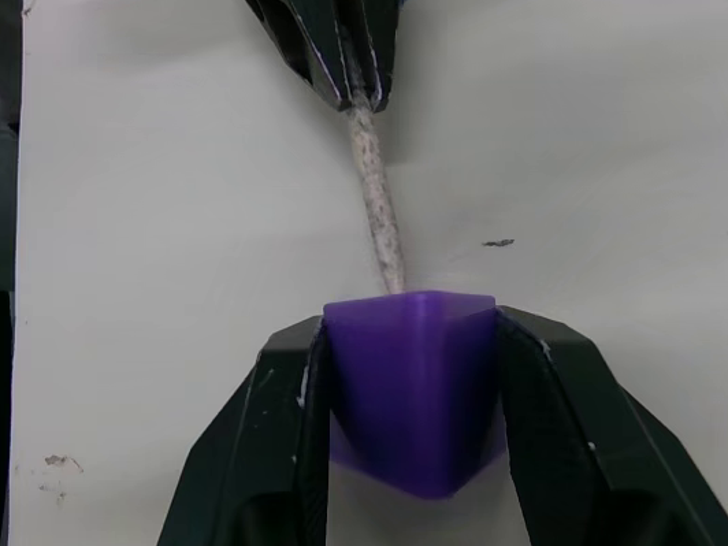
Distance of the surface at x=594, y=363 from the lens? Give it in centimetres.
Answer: 6.9 cm
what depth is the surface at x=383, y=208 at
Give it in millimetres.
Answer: 100 mm
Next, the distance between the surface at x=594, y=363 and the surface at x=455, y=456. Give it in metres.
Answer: 0.024 m
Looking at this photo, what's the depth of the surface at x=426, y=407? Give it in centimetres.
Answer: 7.5 cm
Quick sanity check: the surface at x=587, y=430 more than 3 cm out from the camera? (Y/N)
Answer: Y
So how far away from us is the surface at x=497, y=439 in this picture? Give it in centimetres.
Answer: 9.1 cm
